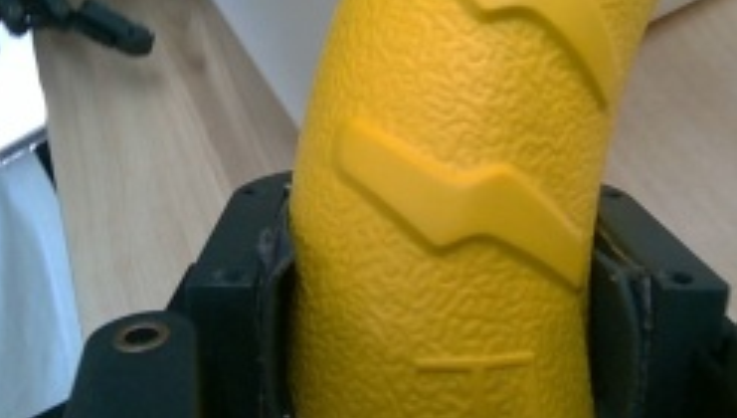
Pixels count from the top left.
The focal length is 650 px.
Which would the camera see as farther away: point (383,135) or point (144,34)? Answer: Point (144,34) is further away.
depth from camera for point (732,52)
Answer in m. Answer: It's 0.272 m away.
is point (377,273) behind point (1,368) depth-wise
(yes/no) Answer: No.
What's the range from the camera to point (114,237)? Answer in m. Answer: 0.322 m.
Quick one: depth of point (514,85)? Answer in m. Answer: Roughly 0.070 m from the viewpoint.
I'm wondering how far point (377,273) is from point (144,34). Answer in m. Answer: I get 0.308 m.
